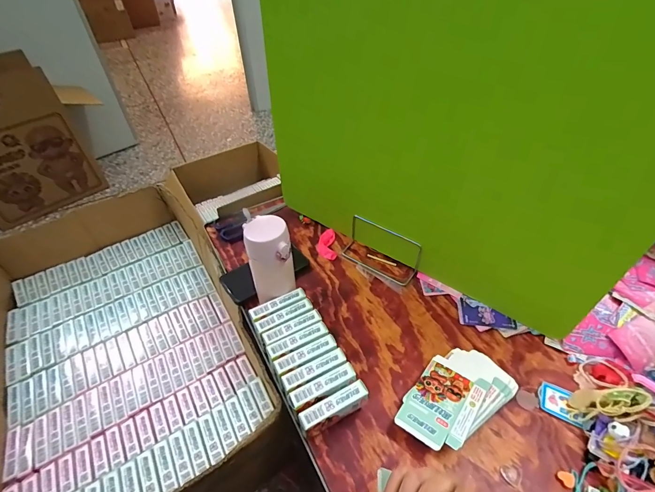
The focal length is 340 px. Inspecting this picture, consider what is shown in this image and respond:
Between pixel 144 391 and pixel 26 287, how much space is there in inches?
18.50

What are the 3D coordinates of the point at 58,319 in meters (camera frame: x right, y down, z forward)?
(-0.615, 0.167, 0.782)

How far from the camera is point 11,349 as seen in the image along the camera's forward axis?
0.730 meters

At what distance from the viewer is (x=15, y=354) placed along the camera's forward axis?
720 millimetres

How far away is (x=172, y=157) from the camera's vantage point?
2.131 metres

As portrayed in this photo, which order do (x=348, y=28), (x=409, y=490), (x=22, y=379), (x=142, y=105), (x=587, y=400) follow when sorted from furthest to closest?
1. (x=142, y=105)
2. (x=22, y=379)
3. (x=348, y=28)
4. (x=587, y=400)
5. (x=409, y=490)

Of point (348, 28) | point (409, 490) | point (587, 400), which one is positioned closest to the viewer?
point (409, 490)

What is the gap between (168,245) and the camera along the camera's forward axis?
3.035 feet

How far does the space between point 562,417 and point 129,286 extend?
2.945 feet

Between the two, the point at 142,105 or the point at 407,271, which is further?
the point at 142,105

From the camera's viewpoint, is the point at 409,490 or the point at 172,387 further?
the point at 172,387

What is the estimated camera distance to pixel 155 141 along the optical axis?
2.212 metres

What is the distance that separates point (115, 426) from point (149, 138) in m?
2.025

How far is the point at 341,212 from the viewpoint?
838mm

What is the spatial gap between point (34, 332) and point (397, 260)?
81.4 centimetres

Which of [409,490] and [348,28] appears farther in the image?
[348,28]

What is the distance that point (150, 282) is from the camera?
0.833 metres

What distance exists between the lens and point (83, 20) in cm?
154.4

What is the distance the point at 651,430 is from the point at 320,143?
0.694 m

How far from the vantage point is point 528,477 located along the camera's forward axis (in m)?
0.434

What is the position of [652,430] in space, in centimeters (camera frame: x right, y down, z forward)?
(39.6, 22.5, 41.6)

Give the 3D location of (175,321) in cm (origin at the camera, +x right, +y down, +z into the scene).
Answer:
(-34.1, 17.0, 76.5)

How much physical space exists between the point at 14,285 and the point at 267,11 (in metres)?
0.865
